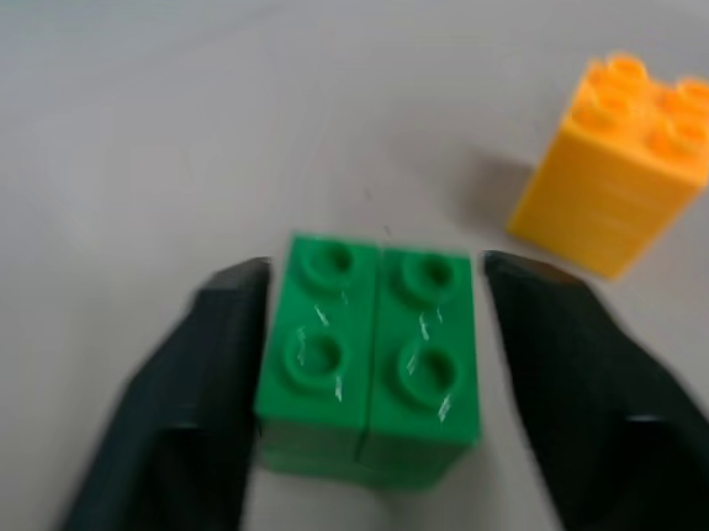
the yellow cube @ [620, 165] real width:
30 mm
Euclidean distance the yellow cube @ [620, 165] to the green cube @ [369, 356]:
71 mm
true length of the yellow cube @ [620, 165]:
48 mm
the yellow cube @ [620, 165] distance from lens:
103 mm
